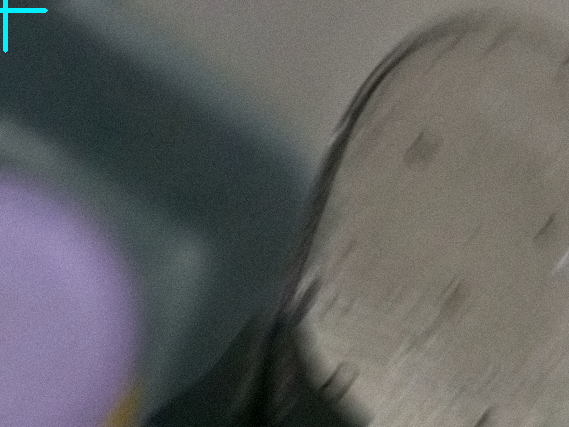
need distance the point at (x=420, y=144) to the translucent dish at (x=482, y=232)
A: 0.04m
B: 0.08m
A
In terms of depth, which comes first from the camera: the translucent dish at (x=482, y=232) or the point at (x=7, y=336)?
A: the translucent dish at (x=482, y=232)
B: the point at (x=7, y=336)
A
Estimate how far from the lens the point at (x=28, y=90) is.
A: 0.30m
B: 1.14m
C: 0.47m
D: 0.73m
C
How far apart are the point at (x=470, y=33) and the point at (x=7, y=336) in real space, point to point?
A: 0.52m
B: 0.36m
B
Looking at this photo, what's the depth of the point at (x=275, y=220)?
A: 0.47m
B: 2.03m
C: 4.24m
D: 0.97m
A
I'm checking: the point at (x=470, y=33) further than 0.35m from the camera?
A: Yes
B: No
B
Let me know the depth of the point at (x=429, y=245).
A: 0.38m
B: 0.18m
B
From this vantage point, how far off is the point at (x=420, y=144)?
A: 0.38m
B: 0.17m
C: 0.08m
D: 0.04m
B
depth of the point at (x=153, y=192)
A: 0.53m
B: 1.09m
A
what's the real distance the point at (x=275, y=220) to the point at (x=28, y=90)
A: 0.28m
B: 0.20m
B
